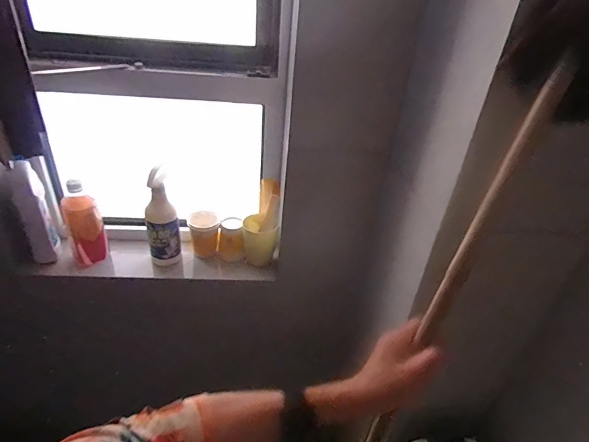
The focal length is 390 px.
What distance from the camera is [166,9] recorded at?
112.3 centimetres

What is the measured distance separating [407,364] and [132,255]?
0.585 m

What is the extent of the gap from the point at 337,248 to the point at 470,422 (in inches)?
14.87

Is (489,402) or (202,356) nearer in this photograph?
(489,402)

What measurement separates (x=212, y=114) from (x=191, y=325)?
429 mm

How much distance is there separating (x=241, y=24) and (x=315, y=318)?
1.031 m

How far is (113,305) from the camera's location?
30.18 inches

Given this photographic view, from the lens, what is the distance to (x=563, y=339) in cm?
56.2

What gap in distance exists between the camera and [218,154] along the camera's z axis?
0.755 m

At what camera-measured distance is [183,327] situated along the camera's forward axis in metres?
0.796

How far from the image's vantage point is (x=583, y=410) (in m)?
0.558

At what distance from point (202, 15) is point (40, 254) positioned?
0.904m

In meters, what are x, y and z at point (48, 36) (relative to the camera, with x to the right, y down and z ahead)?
(-0.371, -0.278, 0.584)

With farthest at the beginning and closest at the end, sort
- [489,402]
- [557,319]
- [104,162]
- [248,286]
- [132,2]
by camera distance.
1. [132,2]
2. [248,286]
3. [104,162]
4. [489,402]
5. [557,319]

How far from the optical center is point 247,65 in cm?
66.6

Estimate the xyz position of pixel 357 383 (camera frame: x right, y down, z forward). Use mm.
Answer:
(64, 165, 393)

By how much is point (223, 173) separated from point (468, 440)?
65.7cm

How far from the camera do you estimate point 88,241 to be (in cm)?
73.5

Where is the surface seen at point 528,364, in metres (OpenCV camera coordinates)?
(0.365, 0.223, 0.604)

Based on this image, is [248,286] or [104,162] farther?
[248,286]

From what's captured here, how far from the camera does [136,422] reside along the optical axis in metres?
0.337

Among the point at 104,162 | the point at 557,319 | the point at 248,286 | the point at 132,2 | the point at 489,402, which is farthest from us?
the point at 132,2

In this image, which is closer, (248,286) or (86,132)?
(86,132)
